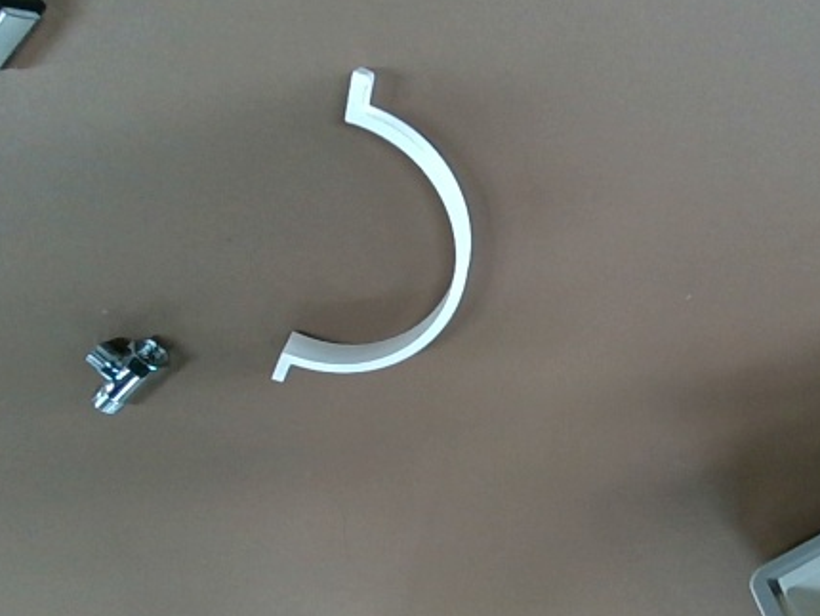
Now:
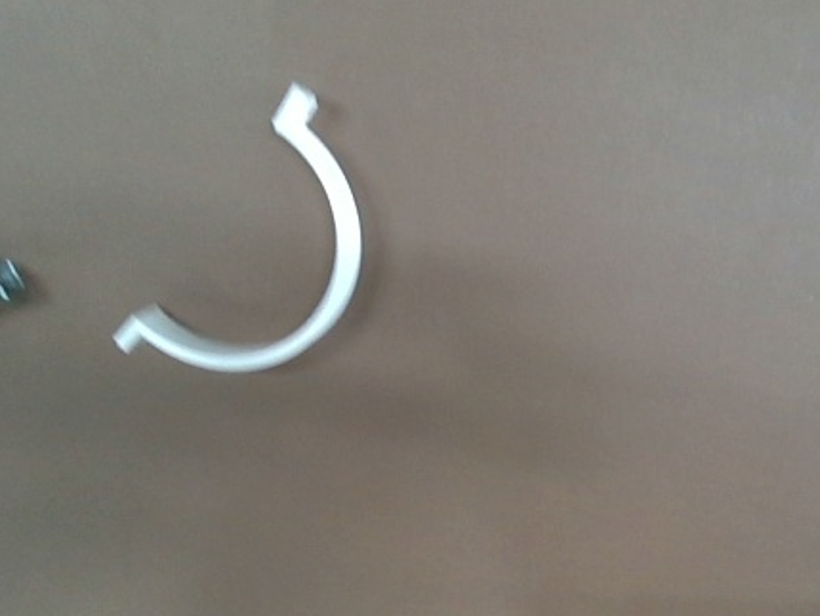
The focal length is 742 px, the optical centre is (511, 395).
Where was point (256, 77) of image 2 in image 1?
[306, 70]
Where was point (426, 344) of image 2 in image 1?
[565, 278]
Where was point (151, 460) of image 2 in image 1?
[341, 467]
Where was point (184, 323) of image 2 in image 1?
[326, 338]
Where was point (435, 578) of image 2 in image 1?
[637, 487]
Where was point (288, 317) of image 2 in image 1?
[422, 297]
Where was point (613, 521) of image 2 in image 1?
[798, 384]
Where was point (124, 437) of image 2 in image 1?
[310, 456]
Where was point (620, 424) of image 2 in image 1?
[784, 290]
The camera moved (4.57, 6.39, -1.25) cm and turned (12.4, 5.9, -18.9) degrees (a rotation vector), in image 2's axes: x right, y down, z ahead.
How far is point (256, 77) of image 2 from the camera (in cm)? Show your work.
Same point in image 1: (306, 70)
Lens distortion: small
With the camera's turn undone = (306, 70) rotated by (-12.4, -5.9, 18.9) degrees = (328, 182)
Parallax in y = 182 - 77 = 105 px
Pixels from centre = 182 - 395 = -213 px
Depth = (focal length * move down - pixels from centre * move ahead) / parallax = (742 * 6.39 - (-213) * (-1.25)) / 105 = (4741.38 - 266.25) / 105 = 4475.13 / 105 = 42.6 cm
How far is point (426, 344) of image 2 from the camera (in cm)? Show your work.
Same point in image 1: (565, 278)
Lens distortion: small
With the camera's turn undone = (565, 278) rotated by (-12.4, -5.9, 18.9) degrees = (498, 448)
Parallax in y = 448 - 344 = 104 px
Pixels from centre = 448 - 395 = 53 px
Depth = (focal length * move down - pixels from centre * move ahead) / parallax = (742 * 6.39 - 53 * (-1.25)) / 104 = (4741.38 - (-66.25)) / 104 = 4807.63 / 104 = 46.2 cm
